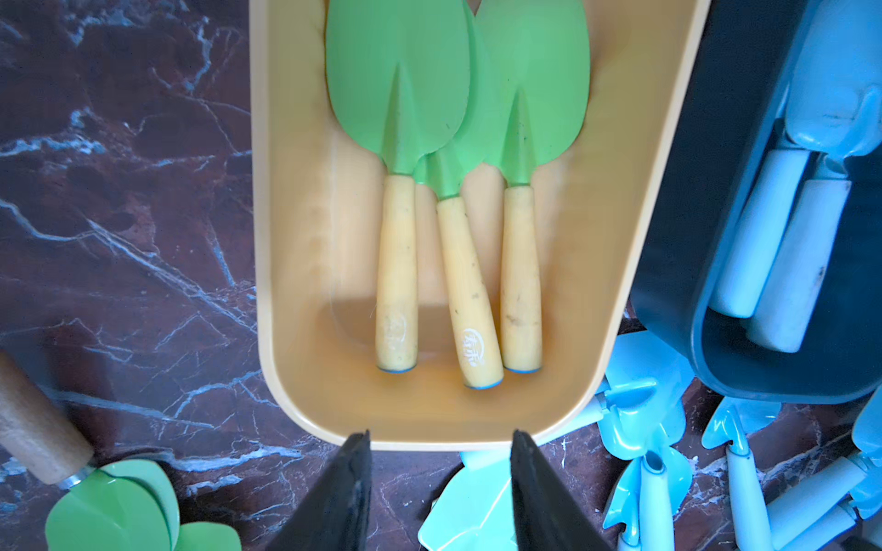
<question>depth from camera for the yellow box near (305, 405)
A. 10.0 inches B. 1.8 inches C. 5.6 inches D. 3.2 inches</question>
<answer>C.</answer>
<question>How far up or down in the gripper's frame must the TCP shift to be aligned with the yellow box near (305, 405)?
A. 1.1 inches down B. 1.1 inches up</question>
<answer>A.</answer>
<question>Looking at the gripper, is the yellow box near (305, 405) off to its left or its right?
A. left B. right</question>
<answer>A.</answer>
